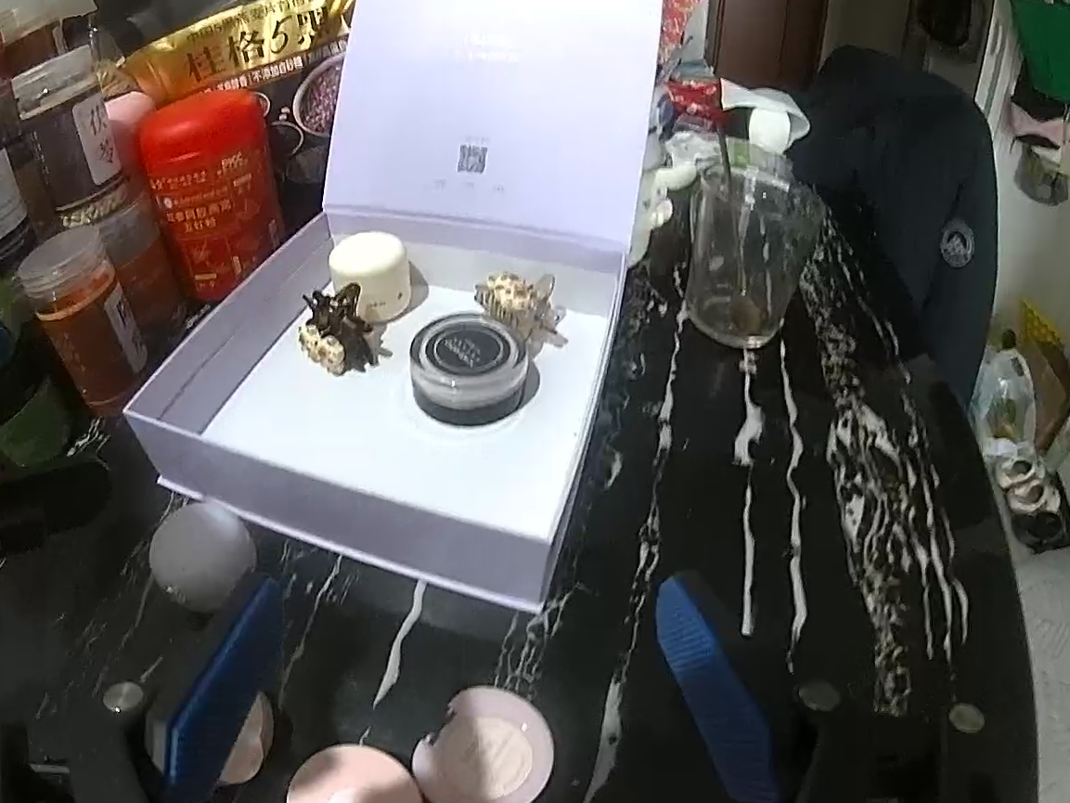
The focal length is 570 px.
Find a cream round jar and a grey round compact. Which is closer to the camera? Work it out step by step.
Cream round jar: at (368, 274), depth ≈ 35.1 cm
Grey round compact: at (199, 552), depth ≈ 22.6 cm
Comparison: 22.6 < 35.1
Answer: grey round compact
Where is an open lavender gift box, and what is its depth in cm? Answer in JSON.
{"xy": [380, 523], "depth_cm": 23.5}
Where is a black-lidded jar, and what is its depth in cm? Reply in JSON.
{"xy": [466, 369], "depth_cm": 30.6}
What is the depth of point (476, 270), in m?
0.392
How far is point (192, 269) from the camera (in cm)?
38.8
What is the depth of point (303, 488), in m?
0.236
